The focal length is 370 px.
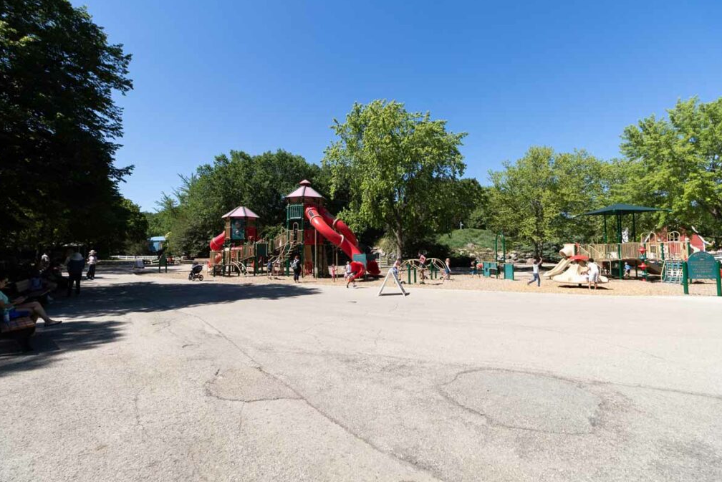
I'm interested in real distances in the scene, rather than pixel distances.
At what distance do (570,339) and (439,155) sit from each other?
77.4 ft

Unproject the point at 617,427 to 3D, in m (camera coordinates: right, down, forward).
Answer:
(2.42, 1.77, 3.55)

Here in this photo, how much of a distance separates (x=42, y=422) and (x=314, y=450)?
2858 mm

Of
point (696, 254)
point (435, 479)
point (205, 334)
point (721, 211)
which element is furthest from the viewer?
point (721, 211)

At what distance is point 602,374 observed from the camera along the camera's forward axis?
505cm

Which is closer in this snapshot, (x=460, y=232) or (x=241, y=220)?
(x=241, y=220)

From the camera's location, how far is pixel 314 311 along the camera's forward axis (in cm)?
1057

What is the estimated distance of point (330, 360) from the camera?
18.9ft

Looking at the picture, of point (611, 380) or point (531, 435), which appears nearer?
point (531, 435)

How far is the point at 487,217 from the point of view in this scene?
3413cm

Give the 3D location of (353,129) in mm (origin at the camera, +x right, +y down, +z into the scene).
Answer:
(-609, -9018, 30244)

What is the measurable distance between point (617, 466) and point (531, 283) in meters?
18.1

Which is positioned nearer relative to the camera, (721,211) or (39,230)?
(721,211)

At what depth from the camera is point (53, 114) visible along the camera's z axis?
12.2 m

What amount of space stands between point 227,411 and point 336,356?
2289mm

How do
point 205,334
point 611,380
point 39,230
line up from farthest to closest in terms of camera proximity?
1. point 39,230
2. point 205,334
3. point 611,380

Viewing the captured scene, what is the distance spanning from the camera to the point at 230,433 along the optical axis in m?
3.47

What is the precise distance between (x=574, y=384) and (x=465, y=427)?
6.52 ft

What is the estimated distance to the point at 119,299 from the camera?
1374 cm

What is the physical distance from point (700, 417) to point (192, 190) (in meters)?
59.2

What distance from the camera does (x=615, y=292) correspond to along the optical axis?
15.9 m

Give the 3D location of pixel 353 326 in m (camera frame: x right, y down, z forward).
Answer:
(-0.17, 1.93, 8.39)

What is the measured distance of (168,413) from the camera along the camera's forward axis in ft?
12.8
